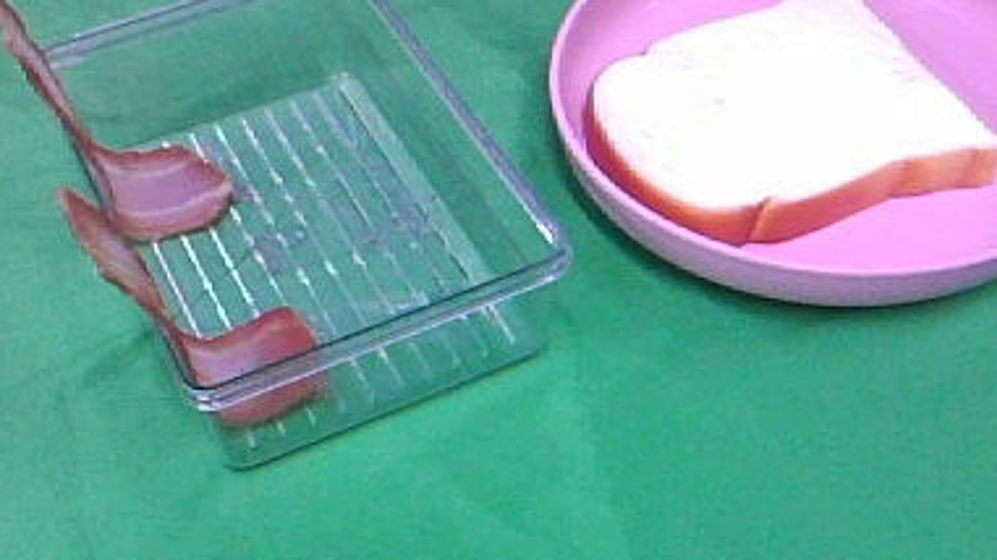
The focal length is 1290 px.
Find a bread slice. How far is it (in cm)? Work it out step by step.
Pixel: (778, 121)
Endpoints: (603, 168), (934, 77)
Size in the image = sqrt((934 - 603)^2 + (168 - 77)^2) = 343 px
Physical size ≈ 12.9 cm
Distance = focal length * physical size / size in the image = 1290 * 12.9 / 343 = 48.5 cm
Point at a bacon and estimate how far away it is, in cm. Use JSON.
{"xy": [166, 189], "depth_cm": 50.0}
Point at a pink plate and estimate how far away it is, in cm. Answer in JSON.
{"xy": [993, 30], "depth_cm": 52.3}
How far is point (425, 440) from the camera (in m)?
0.432
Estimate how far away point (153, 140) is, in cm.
52.6
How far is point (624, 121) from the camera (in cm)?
48.1
